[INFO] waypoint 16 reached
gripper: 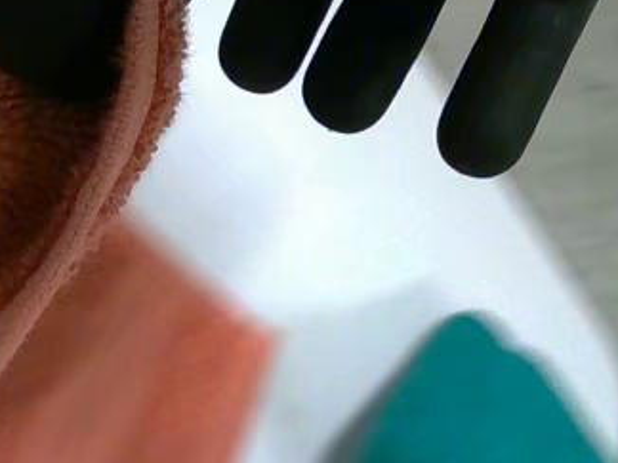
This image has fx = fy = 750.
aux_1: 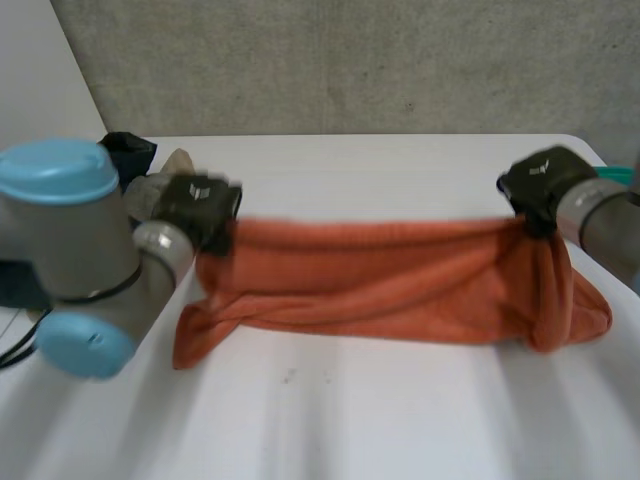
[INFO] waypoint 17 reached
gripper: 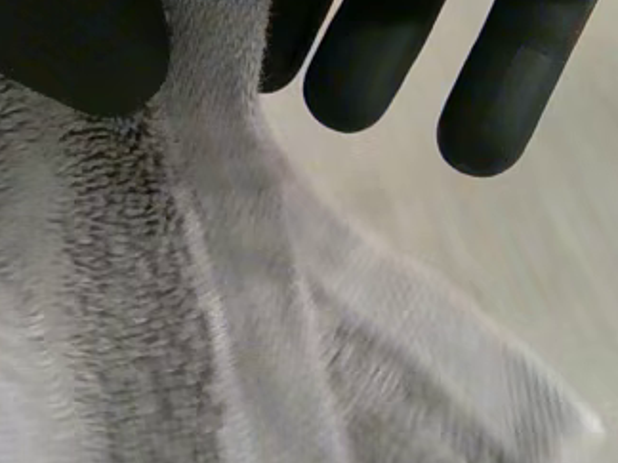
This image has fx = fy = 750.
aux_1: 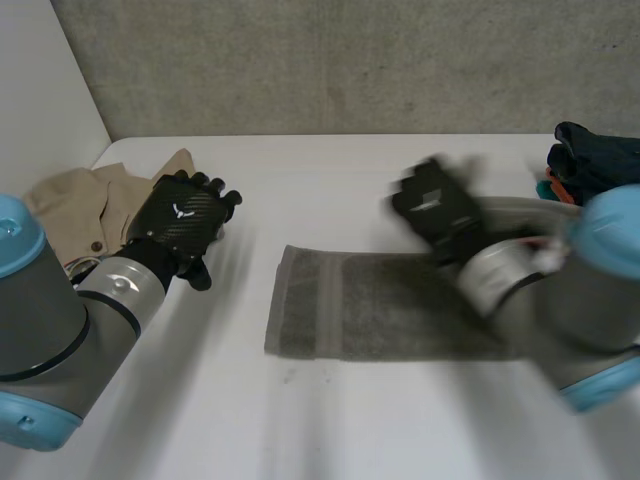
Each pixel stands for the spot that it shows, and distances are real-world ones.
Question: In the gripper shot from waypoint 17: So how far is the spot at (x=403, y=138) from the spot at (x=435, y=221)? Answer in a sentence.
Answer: The vector from the spot at (x=403, y=138) to the spot at (x=435, y=221) has a length of 8.0 cm.

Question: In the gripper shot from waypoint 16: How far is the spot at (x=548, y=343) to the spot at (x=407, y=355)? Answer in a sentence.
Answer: A straight line from the spot at (x=548, y=343) to the spot at (x=407, y=355) would be 19.7 cm long.

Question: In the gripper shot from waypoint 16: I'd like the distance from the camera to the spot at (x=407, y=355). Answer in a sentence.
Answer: From the look of it, the spot at (x=407, y=355) is 43.2 cm from the camera.

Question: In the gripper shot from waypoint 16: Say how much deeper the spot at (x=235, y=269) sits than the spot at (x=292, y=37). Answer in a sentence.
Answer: The camera's distance to the spot at (x=235, y=269) is greater than its distance to the spot at (x=292, y=37) by 22.3 cm.

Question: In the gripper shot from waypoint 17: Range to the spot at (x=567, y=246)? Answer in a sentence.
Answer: The spot at (x=567, y=246) has a depth from the camera of 60.9 cm.

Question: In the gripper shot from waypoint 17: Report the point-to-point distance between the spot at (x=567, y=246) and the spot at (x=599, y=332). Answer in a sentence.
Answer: From the spot at (x=567, y=246) to the spot at (x=599, y=332) it is 6.8 cm.

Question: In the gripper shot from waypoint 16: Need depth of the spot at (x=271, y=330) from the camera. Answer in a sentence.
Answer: The spot at (x=271, y=330) has a depth from the camera of 35.5 cm.

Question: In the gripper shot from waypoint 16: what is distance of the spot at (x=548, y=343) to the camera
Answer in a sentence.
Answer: The camera sees the spot at (x=548, y=343) at a depth of 58.5 cm.

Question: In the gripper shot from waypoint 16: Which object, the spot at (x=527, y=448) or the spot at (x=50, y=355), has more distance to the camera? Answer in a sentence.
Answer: Given the spot at (x=527, y=448) and the spot at (x=50, y=355), the farther one from the lens is the spot at (x=527, y=448).

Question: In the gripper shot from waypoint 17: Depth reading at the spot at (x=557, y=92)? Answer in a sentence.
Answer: The spot at (x=557, y=92) appears at a camera distance of 62.8 cm.

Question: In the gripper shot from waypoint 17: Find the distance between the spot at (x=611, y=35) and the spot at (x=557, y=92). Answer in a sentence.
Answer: The spot at (x=611, y=35) and the spot at (x=557, y=92) are 6.3 cm apart.

